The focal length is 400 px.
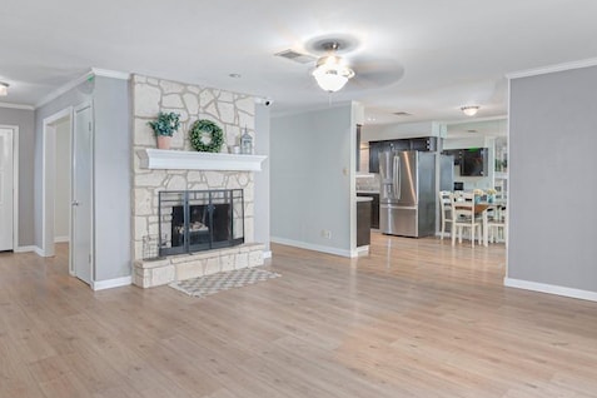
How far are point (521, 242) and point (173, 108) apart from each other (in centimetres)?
458

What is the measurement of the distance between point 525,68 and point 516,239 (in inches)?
77.4

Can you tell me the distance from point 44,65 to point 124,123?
3.18ft

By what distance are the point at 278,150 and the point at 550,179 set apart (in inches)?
193

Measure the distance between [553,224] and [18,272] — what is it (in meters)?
6.82

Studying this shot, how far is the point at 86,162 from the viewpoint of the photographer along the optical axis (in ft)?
16.5

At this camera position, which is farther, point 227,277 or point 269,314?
point 227,277

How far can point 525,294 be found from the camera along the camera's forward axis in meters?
4.38

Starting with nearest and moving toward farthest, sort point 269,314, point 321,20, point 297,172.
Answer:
point 321,20 < point 269,314 < point 297,172

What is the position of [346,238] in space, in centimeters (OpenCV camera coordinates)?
(81, 66, 673)

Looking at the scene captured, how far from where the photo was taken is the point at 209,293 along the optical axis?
4.52m

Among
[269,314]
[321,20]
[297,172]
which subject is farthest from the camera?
[297,172]

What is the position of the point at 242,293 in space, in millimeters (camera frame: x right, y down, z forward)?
(-621, 1055, 4534)

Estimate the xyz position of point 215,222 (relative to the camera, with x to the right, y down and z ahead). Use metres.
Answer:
(-1.15, 0.32, 5.71)

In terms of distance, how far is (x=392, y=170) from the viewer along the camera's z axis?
8947 mm

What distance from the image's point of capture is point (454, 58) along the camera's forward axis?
4.03m

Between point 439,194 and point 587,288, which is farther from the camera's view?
point 439,194

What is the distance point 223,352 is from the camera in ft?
9.94

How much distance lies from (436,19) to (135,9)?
89.4 inches

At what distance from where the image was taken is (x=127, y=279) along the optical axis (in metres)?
4.97

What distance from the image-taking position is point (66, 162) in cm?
816

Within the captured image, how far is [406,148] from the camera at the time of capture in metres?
9.30

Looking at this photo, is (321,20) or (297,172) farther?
(297,172)
